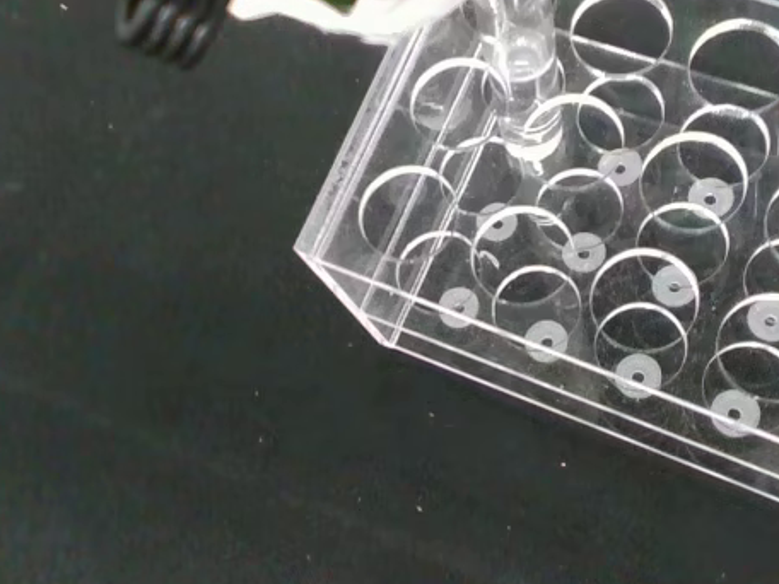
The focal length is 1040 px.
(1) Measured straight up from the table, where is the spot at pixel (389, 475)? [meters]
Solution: 0.000 meters.
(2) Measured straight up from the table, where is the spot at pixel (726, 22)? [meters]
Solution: 0.069 meters.
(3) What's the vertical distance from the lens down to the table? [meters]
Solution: 0.254 meters.
